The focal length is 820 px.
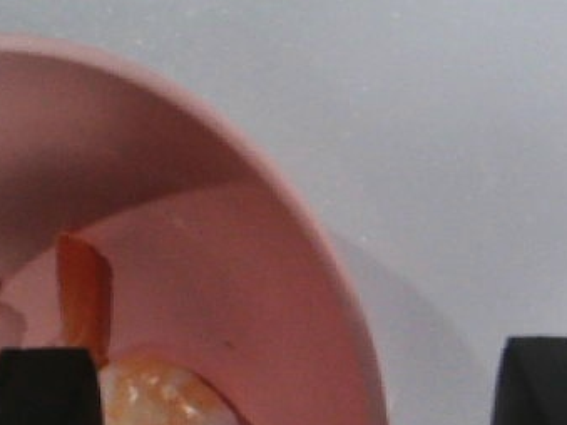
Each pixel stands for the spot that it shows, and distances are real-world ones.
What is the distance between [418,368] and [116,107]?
0.09 metres

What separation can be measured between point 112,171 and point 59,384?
0.08 m

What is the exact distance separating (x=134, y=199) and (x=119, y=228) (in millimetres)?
11

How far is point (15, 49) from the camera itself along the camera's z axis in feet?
0.46

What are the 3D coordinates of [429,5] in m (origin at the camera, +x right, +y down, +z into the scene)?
(0.033, -0.047, 0.186)

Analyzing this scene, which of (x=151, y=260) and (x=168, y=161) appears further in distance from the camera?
(x=151, y=260)

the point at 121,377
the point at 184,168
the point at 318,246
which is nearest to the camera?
the point at 318,246

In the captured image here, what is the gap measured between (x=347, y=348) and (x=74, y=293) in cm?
7.5

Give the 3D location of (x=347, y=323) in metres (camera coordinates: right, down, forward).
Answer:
(0.010, 0.018, 0.136)

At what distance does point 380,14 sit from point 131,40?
59 mm

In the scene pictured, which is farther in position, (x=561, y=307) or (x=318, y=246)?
(x=561, y=307)

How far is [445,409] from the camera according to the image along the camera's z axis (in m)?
0.19

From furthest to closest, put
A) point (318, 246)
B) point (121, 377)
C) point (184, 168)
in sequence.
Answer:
1. point (121, 377)
2. point (184, 168)
3. point (318, 246)

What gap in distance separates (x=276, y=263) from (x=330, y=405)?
1.09 inches

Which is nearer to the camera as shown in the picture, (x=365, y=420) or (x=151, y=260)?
(x=365, y=420)

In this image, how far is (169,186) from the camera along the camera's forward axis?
167mm

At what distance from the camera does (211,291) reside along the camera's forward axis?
0.588 ft

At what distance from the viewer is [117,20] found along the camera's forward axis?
195mm

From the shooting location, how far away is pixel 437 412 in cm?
18.9

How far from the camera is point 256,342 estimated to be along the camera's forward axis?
17.4 centimetres

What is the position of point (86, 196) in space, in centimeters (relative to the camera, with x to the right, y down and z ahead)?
(-4.3, -0.3, 17.8)

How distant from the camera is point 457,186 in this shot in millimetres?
186

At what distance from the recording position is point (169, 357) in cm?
18.5
